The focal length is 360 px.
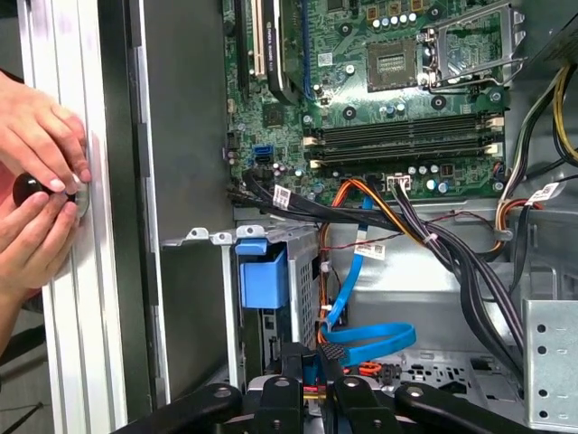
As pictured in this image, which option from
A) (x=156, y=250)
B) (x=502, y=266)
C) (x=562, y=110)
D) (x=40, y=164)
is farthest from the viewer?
(x=40, y=164)

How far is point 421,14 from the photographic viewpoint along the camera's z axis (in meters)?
0.302

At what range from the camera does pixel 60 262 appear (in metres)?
0.424

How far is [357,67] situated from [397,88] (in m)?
0.041

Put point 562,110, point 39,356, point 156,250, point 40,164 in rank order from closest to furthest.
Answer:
point 156,250 → point 562,110 → point 40,164 → point 39,356

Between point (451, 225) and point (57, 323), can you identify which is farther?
point (57, 323)

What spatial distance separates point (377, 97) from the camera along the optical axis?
317 mm

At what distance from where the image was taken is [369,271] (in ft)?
1.130

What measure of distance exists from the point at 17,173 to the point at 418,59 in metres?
0.450

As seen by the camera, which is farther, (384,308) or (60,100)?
(60,100)

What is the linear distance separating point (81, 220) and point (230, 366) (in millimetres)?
330

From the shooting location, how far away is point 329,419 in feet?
0.376

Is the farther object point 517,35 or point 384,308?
point 384,308

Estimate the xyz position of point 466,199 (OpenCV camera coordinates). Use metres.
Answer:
(0.155, -0.019, 0.307)

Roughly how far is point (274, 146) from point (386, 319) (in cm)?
19.8

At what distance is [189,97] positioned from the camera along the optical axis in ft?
0.911

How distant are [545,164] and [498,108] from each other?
59mm

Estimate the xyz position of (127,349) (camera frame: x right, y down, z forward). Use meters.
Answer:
(-0.096, 0.077, 0.214)

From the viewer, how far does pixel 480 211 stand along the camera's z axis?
30.2 centimetres

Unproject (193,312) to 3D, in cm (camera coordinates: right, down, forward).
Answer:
(-7.3, 7.2, 28.1)

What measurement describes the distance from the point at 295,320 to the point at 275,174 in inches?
6.42

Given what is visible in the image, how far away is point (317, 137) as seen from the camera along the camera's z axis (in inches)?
12.59

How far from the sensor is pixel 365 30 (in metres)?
0.317
